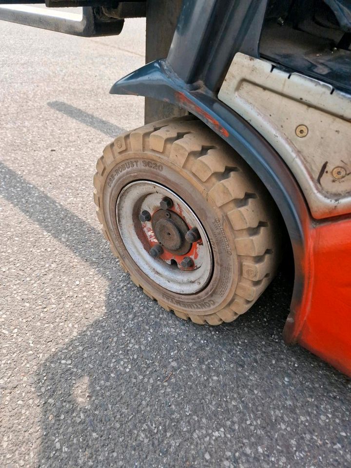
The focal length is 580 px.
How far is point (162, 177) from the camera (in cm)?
126.9
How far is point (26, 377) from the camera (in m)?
1.319
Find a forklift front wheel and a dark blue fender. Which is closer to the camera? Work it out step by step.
Forklift front wheel: pixel (187, 219), depth ≈ 133.1 cm
Dark blue fender: pixel (237, 139), depth ≈ 112.0 cm
Compare the depths: 112.0 < 133.1
Closer: dark blue fender
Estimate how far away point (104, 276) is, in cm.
158.9
